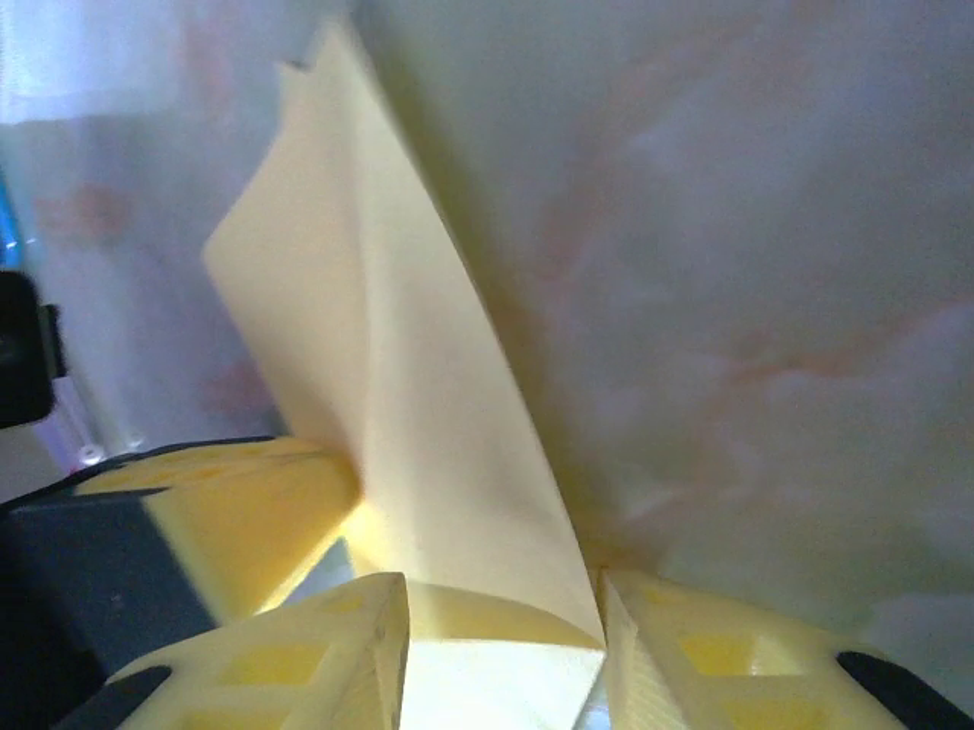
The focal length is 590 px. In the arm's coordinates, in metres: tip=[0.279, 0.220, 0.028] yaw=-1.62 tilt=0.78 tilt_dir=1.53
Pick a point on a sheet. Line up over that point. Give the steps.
Sheet: at (411, 411)
Spot straight below the gripper: (559, 551)
Gap right in the picture ≈ -0.037 m
Gap up in the picture ≈ 0.015 m
Picture right, in the arm's axes = (cos(yaw), sin(yaw)) = (cos(-1.62), sin(-1.62)) = (-0.049, -0.999)
Picture up, in the arm's axes = (-sin(yaw), cos(yaw)) = (0.999, -0.049)
Move = gap right * picture right + gap up * picture up = -0.037 * (-0.049, -0.999) + 0.015 * (0.999, -0.049) = (0.017, 0.036) m
New position = tip + move = (0.279, 0.220) + (0.017, 0.036) = (0.296, 0.256) m
Distance to move = sqrt(0.017^2 + 0.036^2) = 0.040 m
Lined up to begin with (within 0.02 m)? 0.040 >= 0.02, so no
